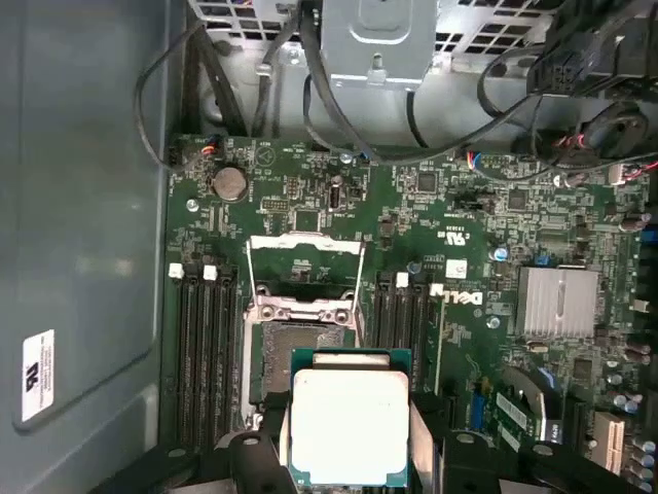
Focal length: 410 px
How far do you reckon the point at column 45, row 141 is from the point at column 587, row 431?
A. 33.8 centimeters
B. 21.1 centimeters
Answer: A.
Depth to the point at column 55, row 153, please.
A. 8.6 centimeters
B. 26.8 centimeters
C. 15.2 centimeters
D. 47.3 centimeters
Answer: C.
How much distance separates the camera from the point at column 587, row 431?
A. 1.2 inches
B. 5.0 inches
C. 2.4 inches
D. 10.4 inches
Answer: D.
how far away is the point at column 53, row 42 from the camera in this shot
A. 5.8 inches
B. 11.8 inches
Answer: A.
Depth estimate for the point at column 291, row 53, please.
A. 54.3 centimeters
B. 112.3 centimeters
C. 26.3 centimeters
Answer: C.
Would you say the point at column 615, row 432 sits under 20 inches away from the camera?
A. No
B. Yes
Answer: B.
